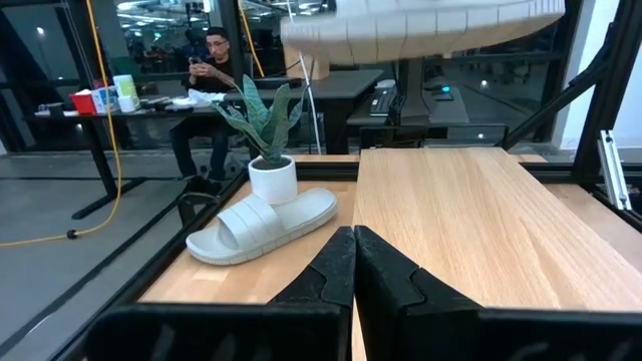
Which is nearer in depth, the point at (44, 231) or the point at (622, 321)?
The point at (622, 321).
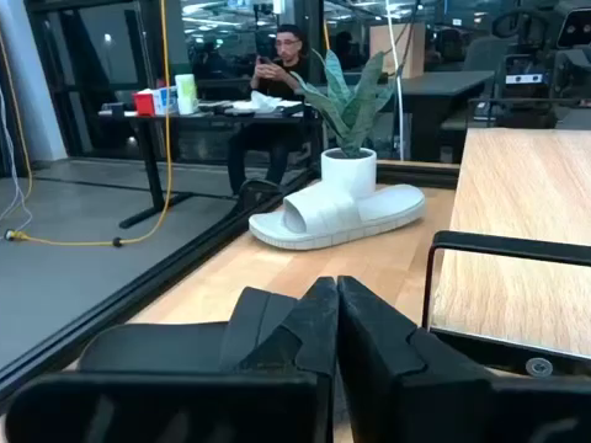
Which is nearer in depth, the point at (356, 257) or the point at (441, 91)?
The point at (356, 257).
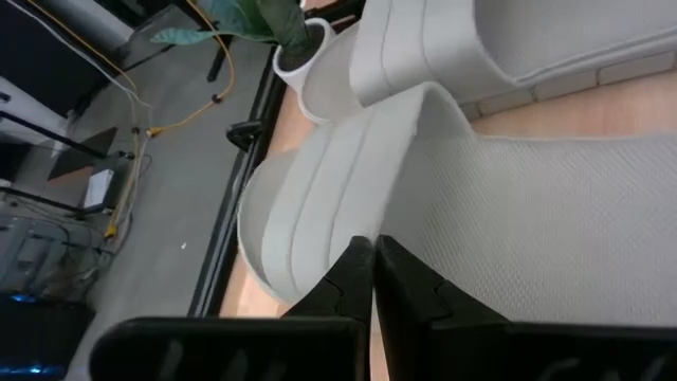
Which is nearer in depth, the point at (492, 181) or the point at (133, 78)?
The point at (492, 181).
